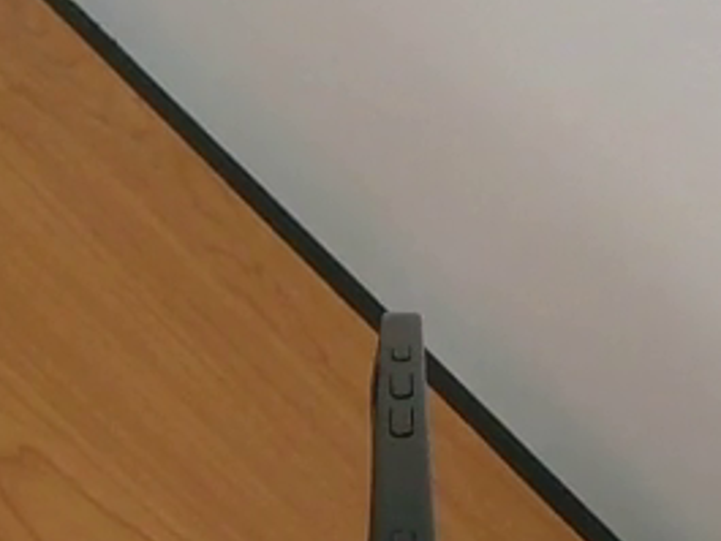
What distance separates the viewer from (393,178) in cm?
55.4

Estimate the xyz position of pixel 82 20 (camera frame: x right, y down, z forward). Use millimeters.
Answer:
(-161, -144, 646)

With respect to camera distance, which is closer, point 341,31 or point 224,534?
point 224,534

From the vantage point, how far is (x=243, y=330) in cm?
52.4

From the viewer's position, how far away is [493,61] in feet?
1.60

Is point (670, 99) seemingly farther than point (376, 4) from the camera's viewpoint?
No

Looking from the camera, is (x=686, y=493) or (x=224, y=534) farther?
(x=686, y=493)

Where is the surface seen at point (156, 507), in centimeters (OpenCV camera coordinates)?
(-8.6, 10.0, 44.2)

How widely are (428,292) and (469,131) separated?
3.76 inches

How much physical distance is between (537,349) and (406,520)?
1.406ft

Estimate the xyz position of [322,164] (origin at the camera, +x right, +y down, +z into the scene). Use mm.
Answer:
(-20, -55, 583)

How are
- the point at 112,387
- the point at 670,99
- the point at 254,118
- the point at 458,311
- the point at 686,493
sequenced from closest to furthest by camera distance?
the point at 670,99 < the point at 112,387 < the point at 686,493 < the point at 458,311 < the point at 254,118

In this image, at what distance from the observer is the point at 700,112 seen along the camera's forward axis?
0.43 m

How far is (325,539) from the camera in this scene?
46.2cm

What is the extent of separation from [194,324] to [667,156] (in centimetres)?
23.0

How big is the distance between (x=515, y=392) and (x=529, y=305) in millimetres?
55

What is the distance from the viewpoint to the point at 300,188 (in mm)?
601

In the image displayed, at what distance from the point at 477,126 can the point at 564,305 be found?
0.09 m

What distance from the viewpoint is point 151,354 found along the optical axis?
0.49 metres

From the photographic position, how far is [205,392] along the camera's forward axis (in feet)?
1.61

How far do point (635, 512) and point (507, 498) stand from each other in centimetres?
7.1

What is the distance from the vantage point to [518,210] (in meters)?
0.51

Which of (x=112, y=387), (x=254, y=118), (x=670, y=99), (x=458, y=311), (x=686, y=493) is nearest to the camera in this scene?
(x=670, y=99)
